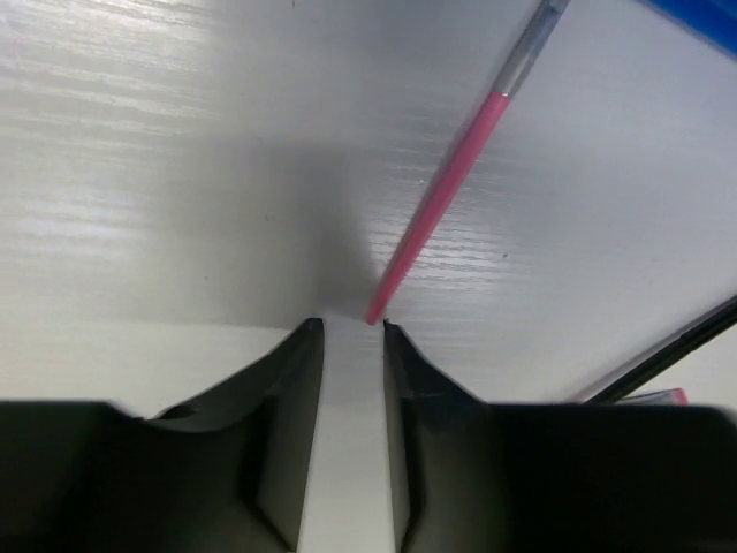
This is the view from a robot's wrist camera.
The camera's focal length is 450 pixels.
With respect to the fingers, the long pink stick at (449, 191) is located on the right.
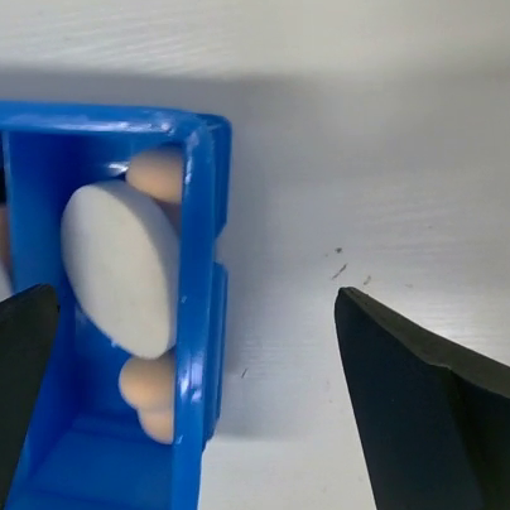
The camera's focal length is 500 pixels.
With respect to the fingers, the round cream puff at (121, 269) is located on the left.
